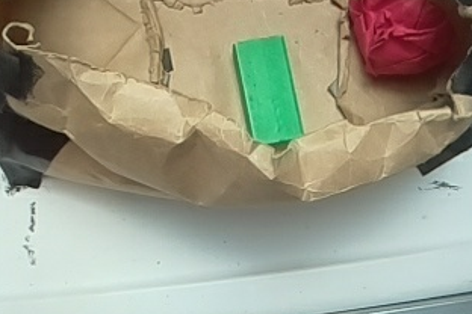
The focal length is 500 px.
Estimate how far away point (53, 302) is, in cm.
29.0
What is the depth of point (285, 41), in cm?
29.2
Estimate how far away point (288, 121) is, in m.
0.283
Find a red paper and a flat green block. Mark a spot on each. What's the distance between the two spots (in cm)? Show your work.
Red paper: pixel (403, 30), depth: about 24.7 cm
Flat green block: pixel (270, 88), depth: about 28.5 cm
Offset in the image plane: about 6.6 cm
Depth offset = 28.5 - 24.7 = 3.8 cm
Total distance = sqrt(offset in the image plane^2 + depth offset^2) = sqrt(6.6^2 + 3.8^2) = 7.6 cm
